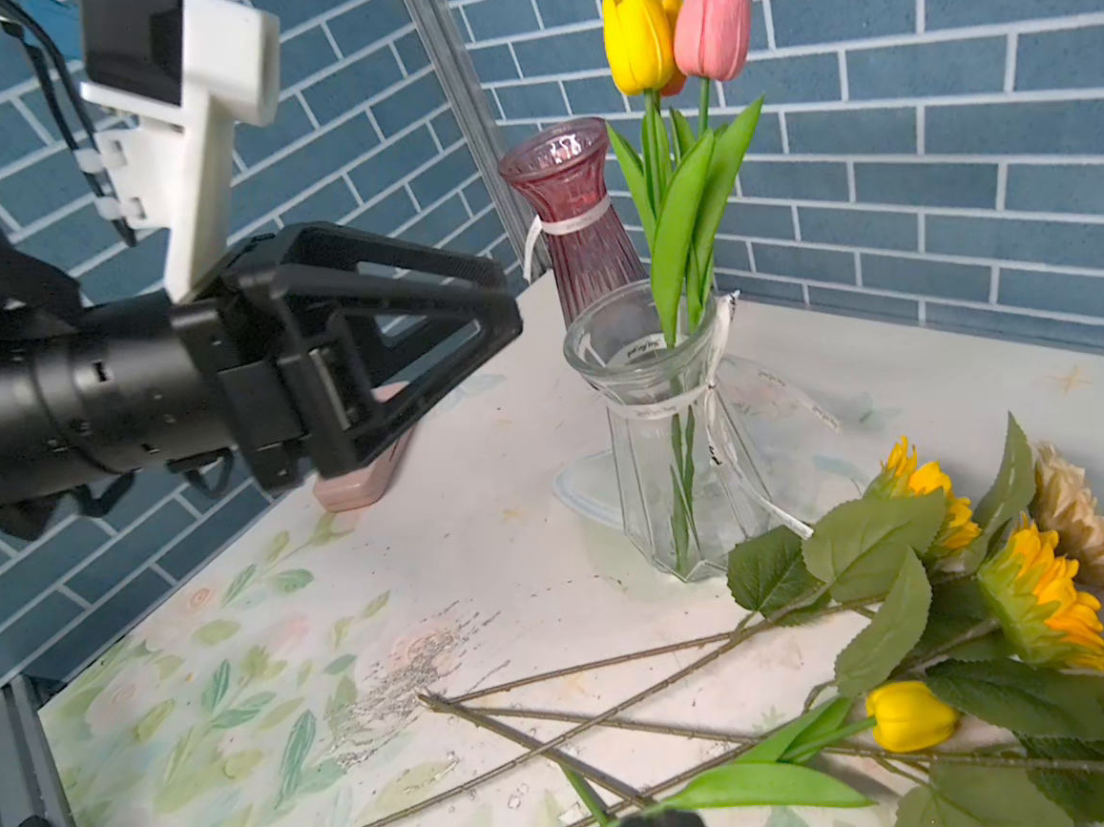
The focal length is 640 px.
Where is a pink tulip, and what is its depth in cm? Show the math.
Pixel: (716, 12)
Opposite edges: (677, 22), (749, 26)
Span in pixels = sqrt((749 - 677)^2 + (26 - 22)^2) = 72 px
True span: about 3.3 cm
Depth = focal length * true span / span in pixels = 640 * 3.3 / 72 = 29.3 cm
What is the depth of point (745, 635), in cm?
42.0
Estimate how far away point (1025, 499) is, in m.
0.367
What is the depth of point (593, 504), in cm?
55.4
